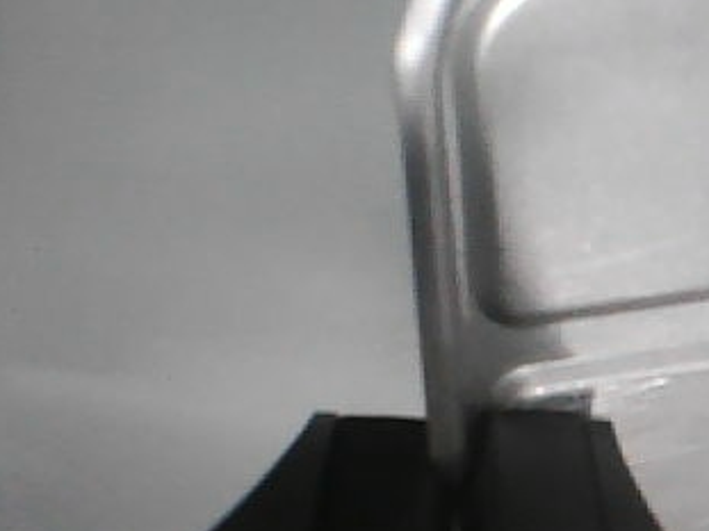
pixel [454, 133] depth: 12.2cm
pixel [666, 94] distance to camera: 12.7cm
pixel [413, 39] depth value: 11.5cm
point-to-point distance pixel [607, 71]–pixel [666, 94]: 0.8cm
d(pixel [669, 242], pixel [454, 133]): 3.0cm
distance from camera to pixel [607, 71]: 12.6cm
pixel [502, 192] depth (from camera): 12.6cm
